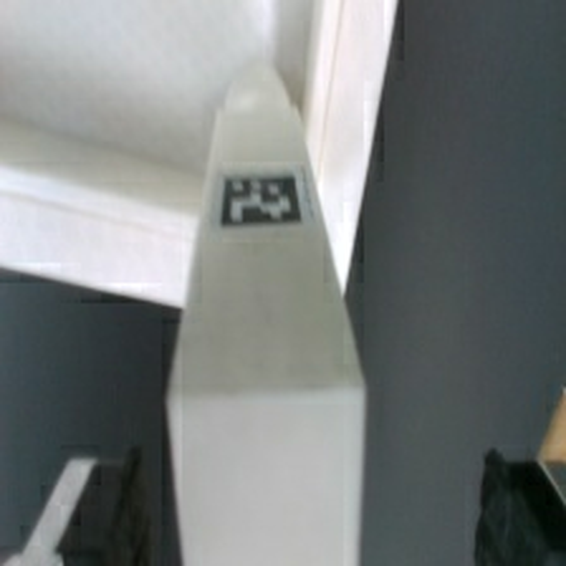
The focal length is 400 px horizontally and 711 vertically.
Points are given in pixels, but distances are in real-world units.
From point [360, 59] to point [539, 344] it is 16.8 cm.
From point [387, 307] to point [256, 29] it is 11.3 cm.
From point [420, 258] to point [440, 448] it is 8.6 cm.
